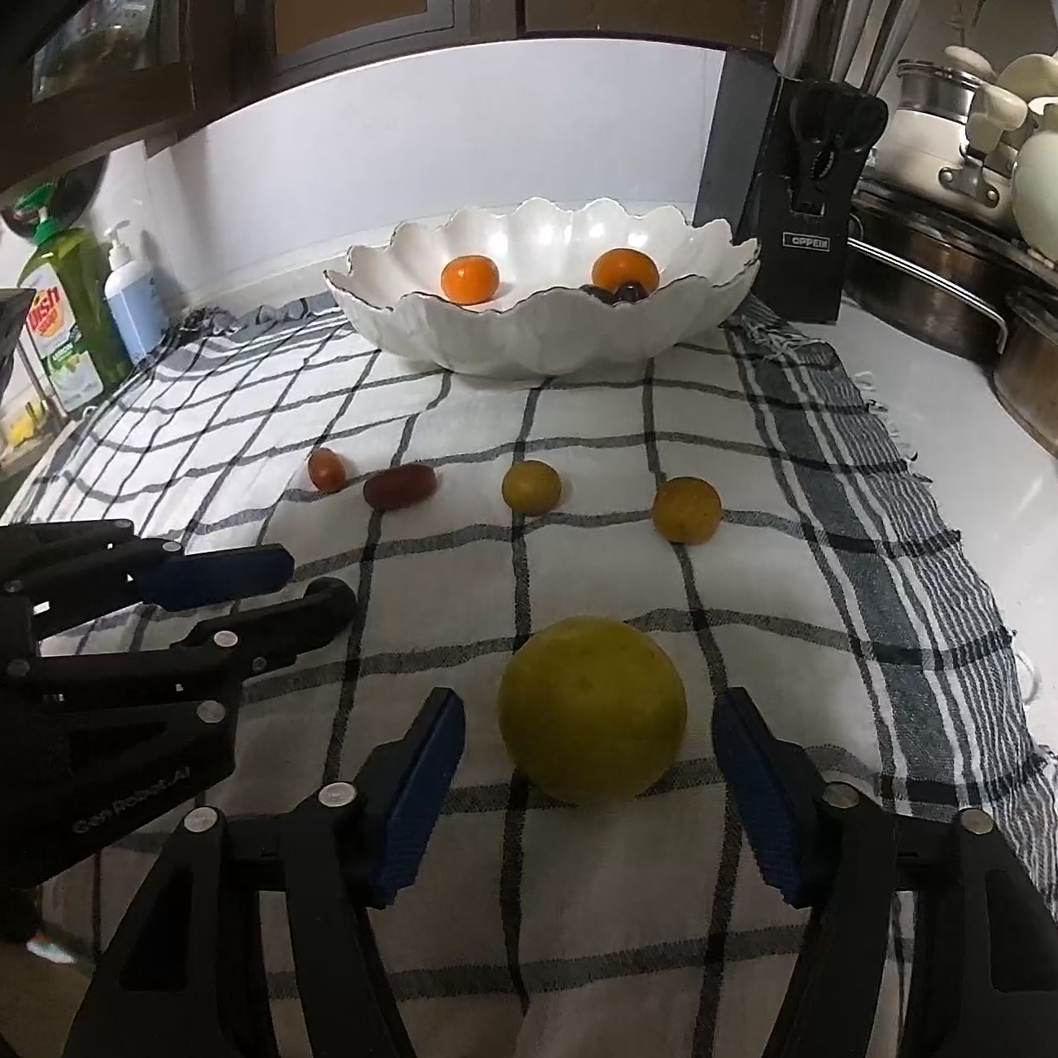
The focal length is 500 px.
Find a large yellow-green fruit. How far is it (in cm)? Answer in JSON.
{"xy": [591, 709], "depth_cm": 10.4}
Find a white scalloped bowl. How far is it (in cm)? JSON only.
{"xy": [500, 334], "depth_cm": 21.1}
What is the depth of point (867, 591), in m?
0.171
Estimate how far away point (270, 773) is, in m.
0.126
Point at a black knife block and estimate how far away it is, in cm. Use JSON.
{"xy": [812, 204], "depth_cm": 27.5}
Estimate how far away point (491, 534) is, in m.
0.192
